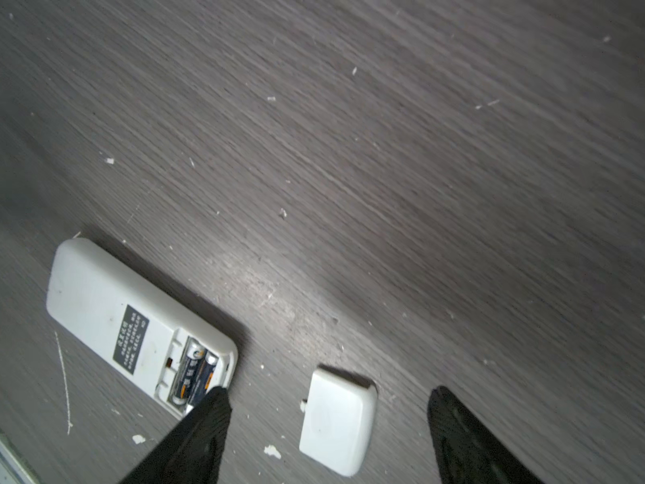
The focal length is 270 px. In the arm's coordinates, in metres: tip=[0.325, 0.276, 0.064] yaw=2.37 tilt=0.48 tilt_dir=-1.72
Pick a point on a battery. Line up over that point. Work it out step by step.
Battery: pixel (195, 350)
Spot straight below the gripper: (355, 342)
Gap right in the image ≈ -0.085 m
Gap up in the image ≈ -0.007 m
Image right, in the arm's axes = (cos(yaw), sin(yaw)) = (cos(2.37), sin(2.37)) = (-0.717, 0.697)
Image up, in the arm's axes = (-sin(yaw), cos(yaw)) = (-0.697, -0.717)
Move = gap right · image right + gap up · image up = -0.085 · (-0.717, 0.697) + (-0.007) · (-0.697, -0.717) = (0.066, -0.054) m
Goal = tip + move = (0.325, 0.276) + (0.066, -0.054) = (0.391, 0.222) m
Length of the move = √(0.066² + (-0.054)²) = 0.085 m
Lined up before moving (within 0.02 m)? 0.085 ≥ 0.02, so no
